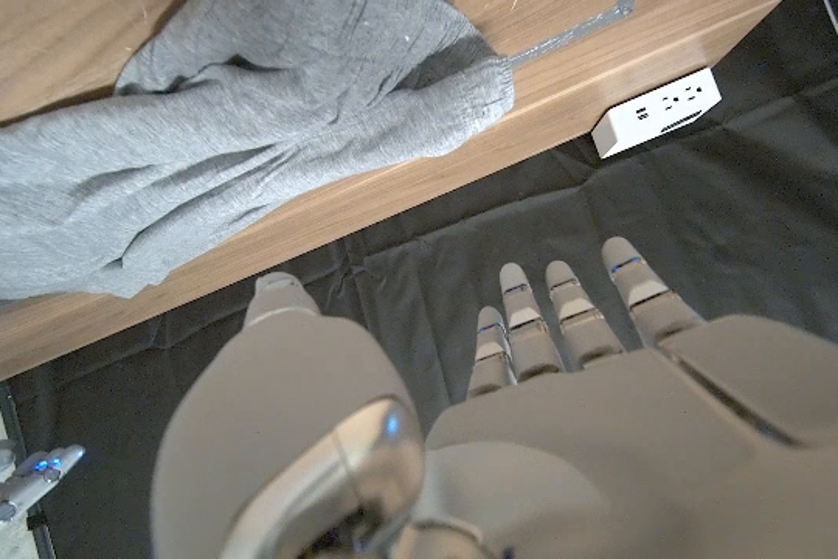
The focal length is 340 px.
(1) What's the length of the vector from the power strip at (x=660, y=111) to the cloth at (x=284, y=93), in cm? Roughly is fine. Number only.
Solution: 50
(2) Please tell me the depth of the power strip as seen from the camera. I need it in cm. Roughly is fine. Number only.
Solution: 47
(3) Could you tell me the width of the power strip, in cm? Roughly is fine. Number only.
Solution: 6
